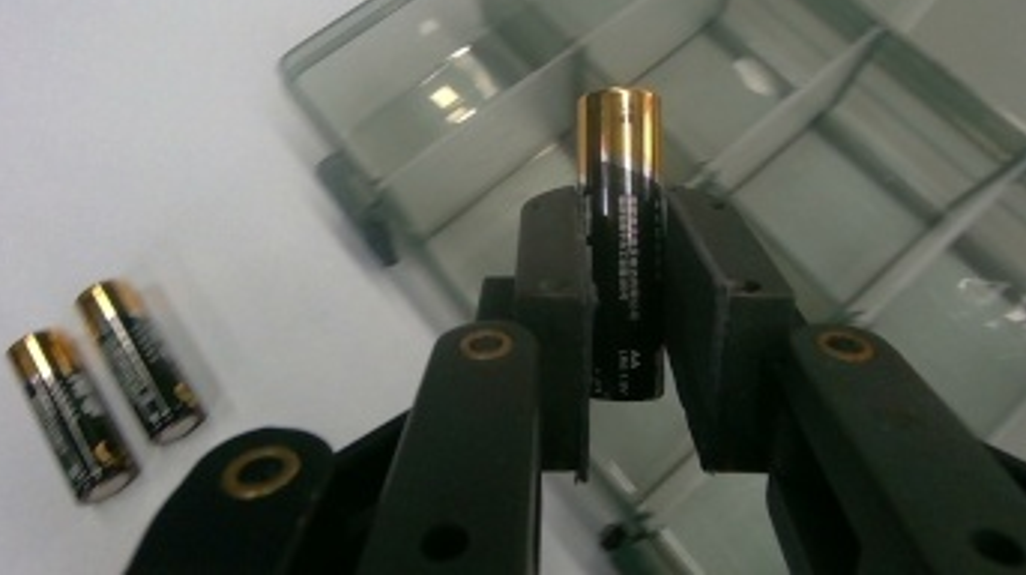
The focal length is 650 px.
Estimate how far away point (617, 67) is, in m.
0.194
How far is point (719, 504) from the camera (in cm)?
16.5
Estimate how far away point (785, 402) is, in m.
0.067
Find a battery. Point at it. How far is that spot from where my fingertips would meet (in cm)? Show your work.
Where the fingertips would meet: pixel (612, 265), depth ≈ 11.2 cm
Battery: pixel (79, 429), depth ≈ 17.0 cm
Ahead = object depth - fingertip depth = 17.0 - 11.2 = 5.8 cm
Right of the fingertips ≈ -13.6 cm
Down from the fingertips ≈ 4.8 cm
Straight-line distance = √(ahead² + right² + down²) = √(5.8² + (-13.6)² + 4.8²) = 15.5 cm
